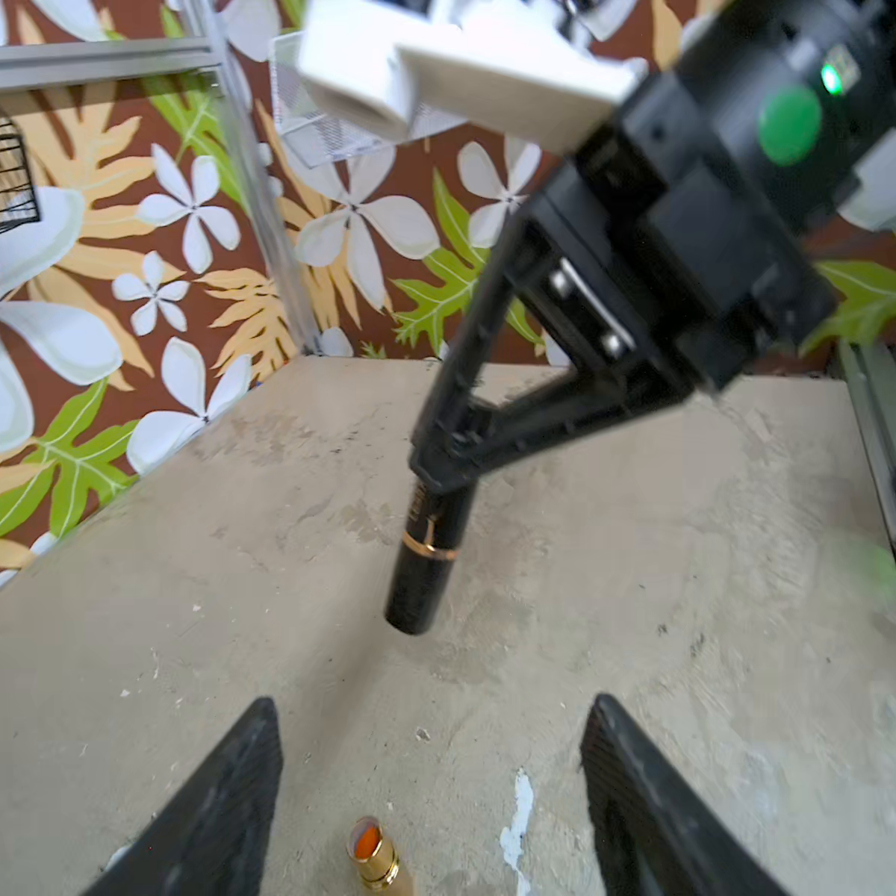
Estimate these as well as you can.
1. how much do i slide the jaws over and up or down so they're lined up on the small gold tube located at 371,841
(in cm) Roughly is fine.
3 to the left and 15 down
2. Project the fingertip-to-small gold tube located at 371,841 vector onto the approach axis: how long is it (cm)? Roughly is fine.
6
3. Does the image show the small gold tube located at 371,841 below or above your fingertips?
below
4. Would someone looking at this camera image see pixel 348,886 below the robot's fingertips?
yes
